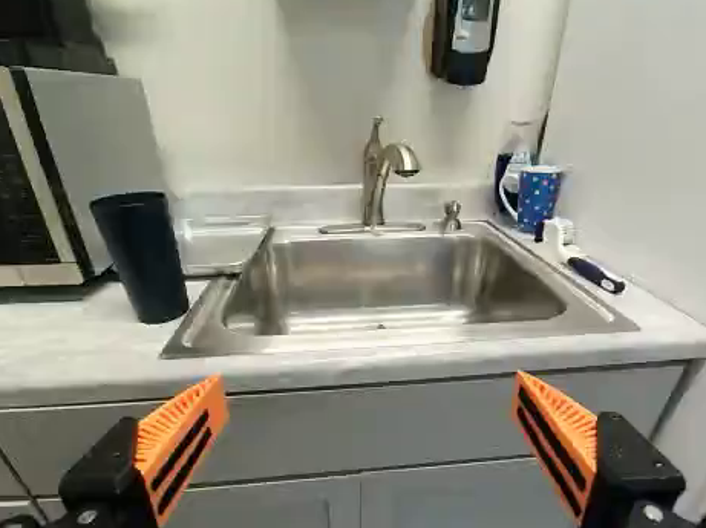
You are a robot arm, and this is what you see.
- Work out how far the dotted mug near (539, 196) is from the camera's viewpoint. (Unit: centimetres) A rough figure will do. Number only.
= 83
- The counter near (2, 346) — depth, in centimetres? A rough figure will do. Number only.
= 48
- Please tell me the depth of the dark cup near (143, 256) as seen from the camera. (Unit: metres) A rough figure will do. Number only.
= 0.48
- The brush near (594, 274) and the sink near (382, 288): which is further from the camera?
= sink
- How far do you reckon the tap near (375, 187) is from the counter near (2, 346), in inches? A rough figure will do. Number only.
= 27
